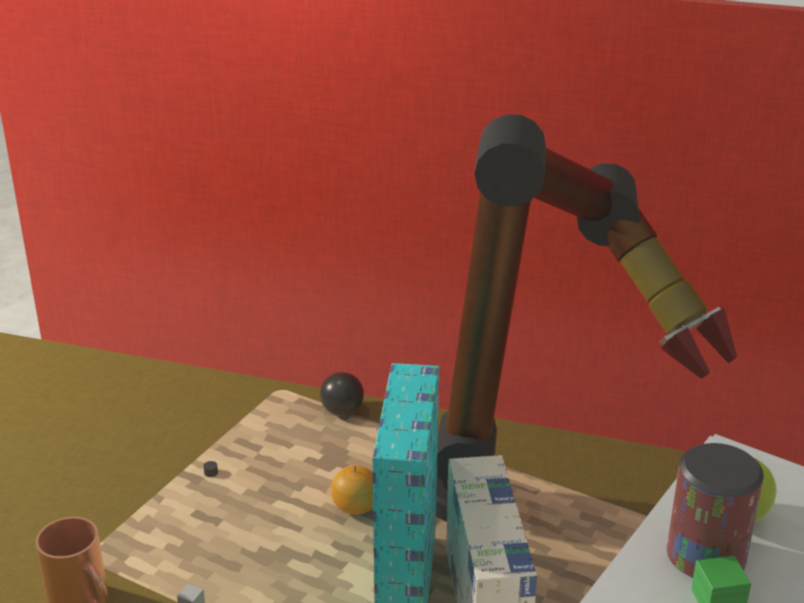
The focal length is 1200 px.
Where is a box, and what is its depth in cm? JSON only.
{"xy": [406, 485], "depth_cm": 131.0}
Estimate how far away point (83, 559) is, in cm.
141.6
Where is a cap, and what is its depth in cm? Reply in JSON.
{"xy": [210, 469], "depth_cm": 168.8}
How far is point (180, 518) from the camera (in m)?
1.620
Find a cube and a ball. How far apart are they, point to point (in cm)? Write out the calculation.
Cube: at (720, 581), depth ~ 105.8 cm
Ball: at (341, 393), depth ~ 177.7 cm
Offset across the image ~ 38.5 cm
Depth offset = 177.7 - 105.8 = 71.9 cm
Distance = sqrt(offset across the image**2 + depth offset**2) = sqrt(38.5**2 + 71.9**2) = 81.6 cm
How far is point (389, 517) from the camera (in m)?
1.335
